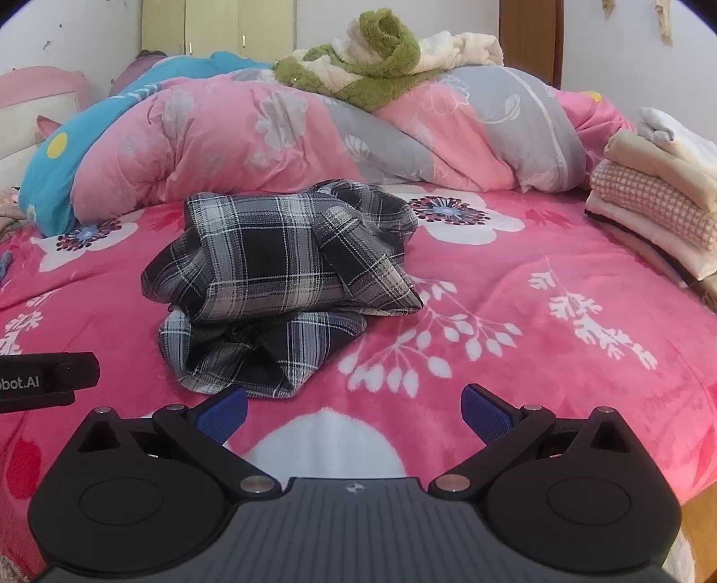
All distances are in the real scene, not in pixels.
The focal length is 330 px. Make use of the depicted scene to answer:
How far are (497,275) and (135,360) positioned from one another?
0.348 meters

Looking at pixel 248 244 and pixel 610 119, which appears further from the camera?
pixel 610 119

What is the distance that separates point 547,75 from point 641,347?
2270 millimetres

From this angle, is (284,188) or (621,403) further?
(284,188)

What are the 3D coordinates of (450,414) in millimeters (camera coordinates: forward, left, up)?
(191, -57, -66)

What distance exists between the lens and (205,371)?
194mm

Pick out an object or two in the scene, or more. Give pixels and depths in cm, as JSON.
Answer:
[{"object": "crumpled black-and-white plaid shirt", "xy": [282, 278], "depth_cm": 20.9}]

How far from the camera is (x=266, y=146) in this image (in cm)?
49.8

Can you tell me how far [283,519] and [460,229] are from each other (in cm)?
45.0

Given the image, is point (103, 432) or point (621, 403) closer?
point (103, 432)

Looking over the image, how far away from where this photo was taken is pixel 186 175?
486 mm

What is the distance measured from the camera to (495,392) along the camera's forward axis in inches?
7.95

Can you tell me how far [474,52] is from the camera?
505mm

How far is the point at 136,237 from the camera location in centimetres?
42.9

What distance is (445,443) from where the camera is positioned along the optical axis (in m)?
0.174

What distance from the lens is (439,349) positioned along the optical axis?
239 mm

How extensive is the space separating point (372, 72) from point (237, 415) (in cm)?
53.9

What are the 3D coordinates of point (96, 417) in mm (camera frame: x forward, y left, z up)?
(70, 74, -32)
